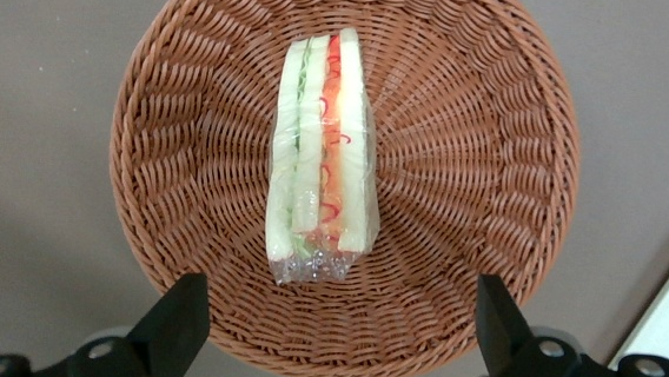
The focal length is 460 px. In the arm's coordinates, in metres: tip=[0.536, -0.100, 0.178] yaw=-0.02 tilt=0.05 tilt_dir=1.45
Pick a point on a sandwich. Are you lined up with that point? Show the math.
Sandwich: pixel (320, 157)
Spot straight below the gripper: (353, 232)
Gap right in the image ≈ -0.018 m
Gap up in the image ≈ 0.033 m
Image right, in the arm's axes = (cos(yaw), sin(yaw)) = (cos(-0.02), sin(-0.02)) = (1.000, -0.020)
Image up, in the arm's axes = (-sin(yaw), cos(yaw)) = (0.020, 1.000)
Move = gap right * image right + gap up * image up = -0.018 * (1.000, -0.020) + 0.033 * (0.020, 1.000) = (-0.017, 0.033) m
New position = tip + move = (0.536, -0.100) + (-0.017, 0.033) = (0.519, -0.067) m
Distance to move = sqrt((-0.017)^2 + 0.033^2) = 0.037 m
Lined up (within 0.02 m)? 0.037 >= 0.02, so no
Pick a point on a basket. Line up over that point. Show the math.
Basket: pixel (472, 81)
Spot straight below the gripper: (353, 232)
Gap right in the image ≈ 0.079 m
Gap up in the image ≈ 0.071 m
Image right, in the arm's axes = (cos(yaw), sin(yaw)) = (cos(-0.02), sin(-0.02)) = (1.000, -0.020)
Image up, in the arm's axes = (-sin(yaw), cos(yaw)) = (0.020, 1.000)
Move = gap right * image right + gap up * image up = 0.079 * (1.000, -0.020) + 0.071 * (0.020, 1.000) = (0.080, 0.069) m
New position = tip + move = (0.536, -0.100) + (0.080, 0.069) = (0.616, -0.031) m
Distance to move = sqrt(0.080^2 + 0.069^2) = 0.106 m
Lined up already (within 0.02 m)? 0.106 >= 0.02, so no
